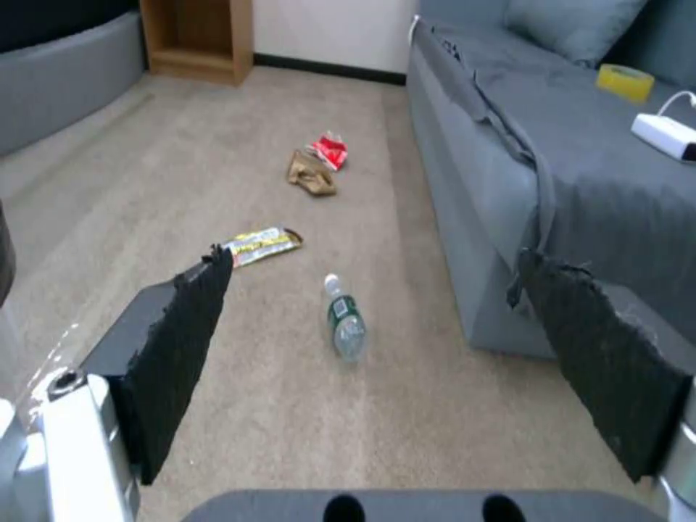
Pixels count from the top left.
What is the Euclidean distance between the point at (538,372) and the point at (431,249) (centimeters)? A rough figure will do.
I get 34 cm.

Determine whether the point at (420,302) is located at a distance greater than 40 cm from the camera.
Yes.

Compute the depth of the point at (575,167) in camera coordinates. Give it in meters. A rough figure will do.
0.52 m from the camera.

